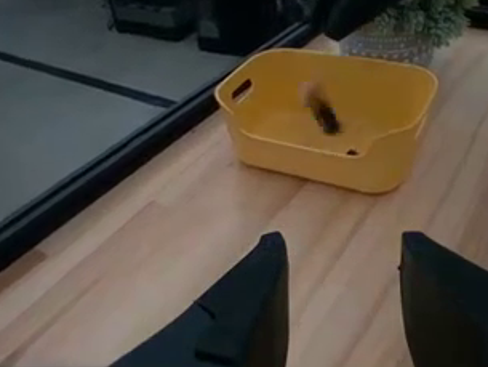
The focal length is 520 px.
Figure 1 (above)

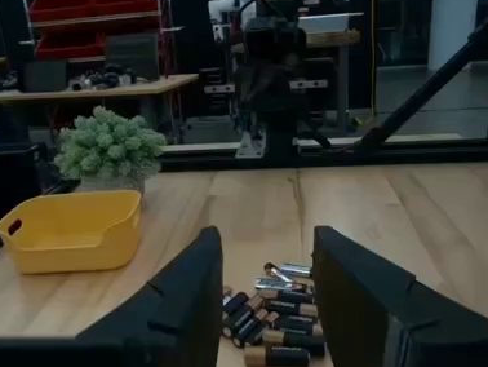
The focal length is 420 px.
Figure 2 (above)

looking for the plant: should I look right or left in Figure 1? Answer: Right.
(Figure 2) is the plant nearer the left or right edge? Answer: Left.
